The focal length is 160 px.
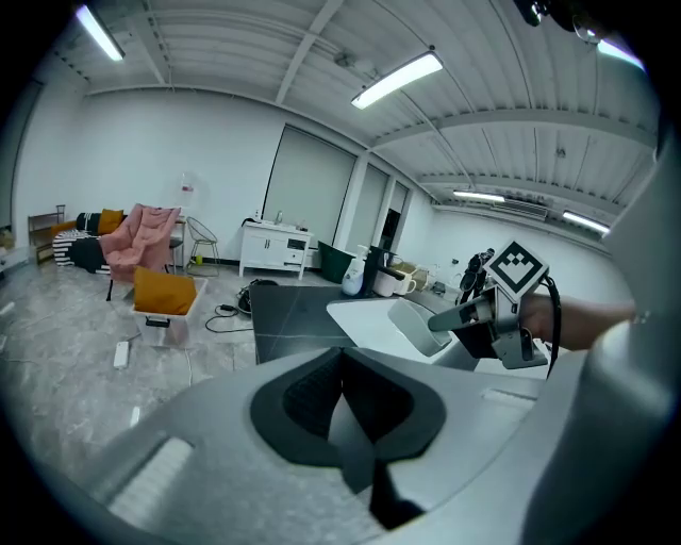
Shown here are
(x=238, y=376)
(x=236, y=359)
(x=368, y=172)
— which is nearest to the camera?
(x=238, y=376)

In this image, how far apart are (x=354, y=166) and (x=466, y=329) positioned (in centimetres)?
374.9

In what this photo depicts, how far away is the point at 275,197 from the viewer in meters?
2.55

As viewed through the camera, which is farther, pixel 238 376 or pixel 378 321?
pixel 378 321

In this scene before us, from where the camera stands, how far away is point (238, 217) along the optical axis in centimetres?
225.4

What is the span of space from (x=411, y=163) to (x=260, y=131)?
10.533 feet

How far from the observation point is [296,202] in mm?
2781

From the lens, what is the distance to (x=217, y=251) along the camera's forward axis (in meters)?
2.20

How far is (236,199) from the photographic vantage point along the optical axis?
2.15 meters

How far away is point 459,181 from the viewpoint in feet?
9.17

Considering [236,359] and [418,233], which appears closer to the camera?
[236,359]

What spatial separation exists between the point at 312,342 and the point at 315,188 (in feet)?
10.33

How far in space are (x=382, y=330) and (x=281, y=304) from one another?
0.27 metres

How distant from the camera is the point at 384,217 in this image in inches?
149.53

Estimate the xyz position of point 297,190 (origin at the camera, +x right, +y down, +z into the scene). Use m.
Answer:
(-0.783, -1.501, 2.715)

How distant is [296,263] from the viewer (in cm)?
252.6

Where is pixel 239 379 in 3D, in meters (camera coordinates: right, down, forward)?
(-0.057, 0.062, 0.073)

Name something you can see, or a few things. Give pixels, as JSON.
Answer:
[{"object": "tub", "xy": [421, 324]}]
